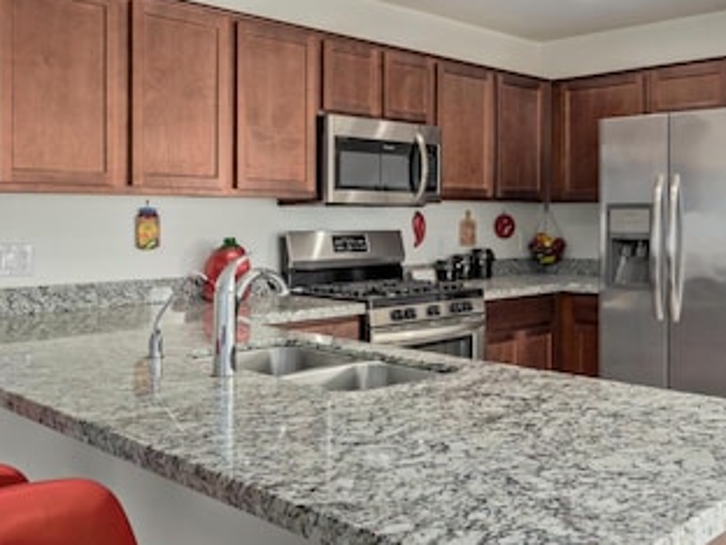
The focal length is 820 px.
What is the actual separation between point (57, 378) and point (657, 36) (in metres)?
4.05

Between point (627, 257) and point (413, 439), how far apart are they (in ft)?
9.53

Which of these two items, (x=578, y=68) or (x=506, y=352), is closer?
(x=506, y=352)

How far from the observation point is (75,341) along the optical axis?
8.20ft

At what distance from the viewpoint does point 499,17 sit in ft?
15.4

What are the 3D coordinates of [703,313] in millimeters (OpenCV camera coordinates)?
(1565, 187, 3656)

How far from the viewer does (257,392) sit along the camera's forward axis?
174cm

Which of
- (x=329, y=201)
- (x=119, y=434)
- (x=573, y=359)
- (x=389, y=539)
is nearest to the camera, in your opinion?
(x=389, y=539)

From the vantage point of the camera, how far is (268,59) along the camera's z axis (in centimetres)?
364

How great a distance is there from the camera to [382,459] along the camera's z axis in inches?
48.4

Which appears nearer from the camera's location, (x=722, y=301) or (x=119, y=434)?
(x=119, y=434)

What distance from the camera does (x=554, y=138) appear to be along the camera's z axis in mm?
5024

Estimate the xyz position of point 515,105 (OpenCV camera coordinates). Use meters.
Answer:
(0.92, -1.00, 4.83)

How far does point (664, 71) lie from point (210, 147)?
2.58 m

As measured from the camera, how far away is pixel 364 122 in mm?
3996

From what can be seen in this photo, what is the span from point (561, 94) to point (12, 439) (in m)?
3.75

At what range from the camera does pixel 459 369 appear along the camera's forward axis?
1.98 metres

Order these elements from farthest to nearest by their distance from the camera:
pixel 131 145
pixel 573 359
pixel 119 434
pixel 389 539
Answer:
pixel 573 359 > pixel 131 145 > pixel 119 434 > pixel 389 539

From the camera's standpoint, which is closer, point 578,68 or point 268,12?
point 268,12

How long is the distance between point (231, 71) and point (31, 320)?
126 cm

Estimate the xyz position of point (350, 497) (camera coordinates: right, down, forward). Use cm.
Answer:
(-1, 28, 107)

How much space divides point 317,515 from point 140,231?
276 centimetres

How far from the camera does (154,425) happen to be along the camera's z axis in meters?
1.48
